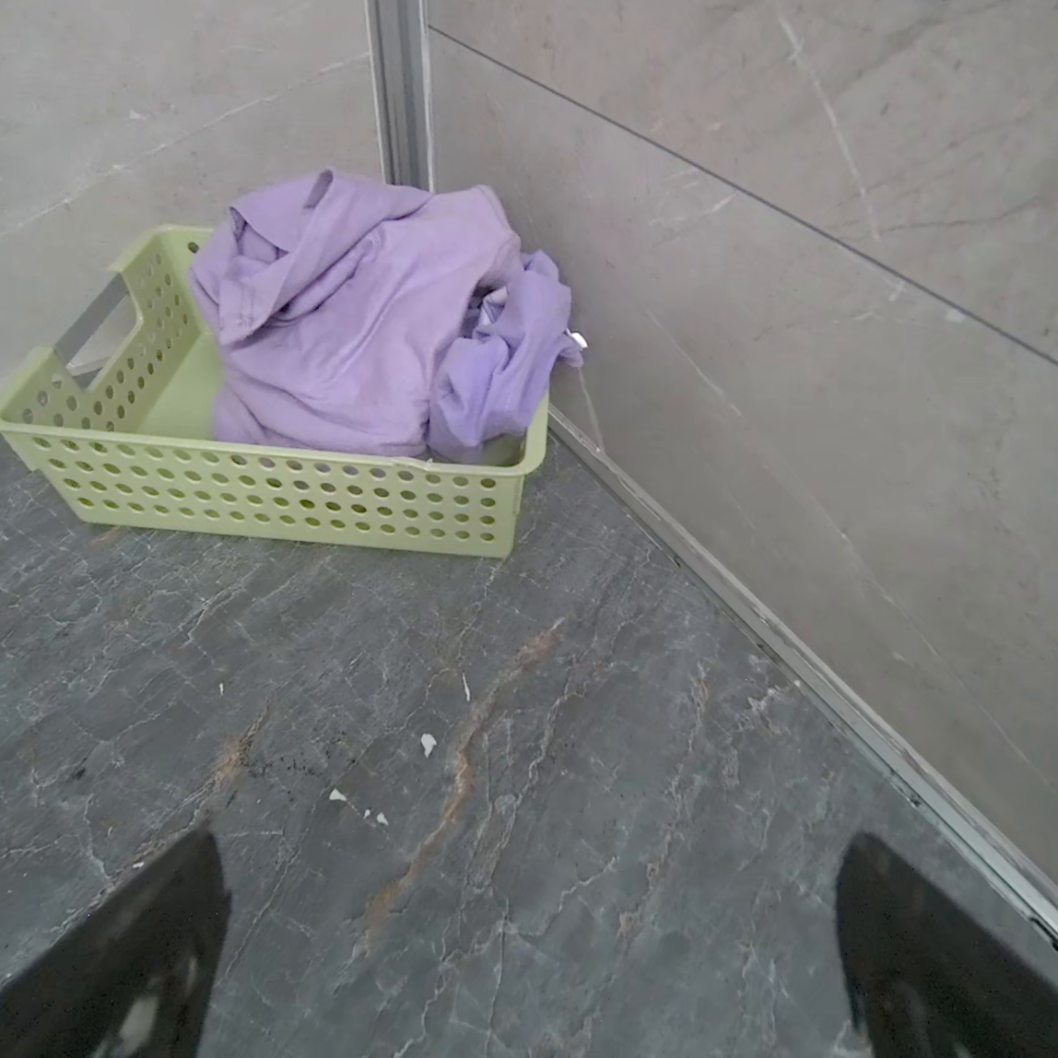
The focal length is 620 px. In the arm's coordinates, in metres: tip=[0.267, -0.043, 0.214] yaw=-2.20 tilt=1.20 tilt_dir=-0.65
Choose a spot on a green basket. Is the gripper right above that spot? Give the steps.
Green basket: pixel (121, 445)
Spot straight below the gripper: (500, 1010)
Error right in the image ≈ -0.208 m
Error up in the image ≈ 0.216 m
Image right, in the arm's axes = (cos(yaw), sin(yaw)) = (cos(-2.20), sin(-2.20)) = (-0.589, -0.808)
Image up, in the arm's axes = (-sin(yaw), cos(yaw)) = (0.808, -0.589)
Move = error right * image right + error up * image up = -0.208 * (-0.589, -0.808) + 0.216 * (0.808, -0.589) = (0.297, 0.041) m
Target = tip + move = (0.267, -0.043) + (0.297, 0.041) = (0.564, -0.002) m
Length of the move = sqrt(0.297^2 + 0.041^2) = 0.300 m
Lined up (within 0.02 m)? 0.300 >= 0.02, so no
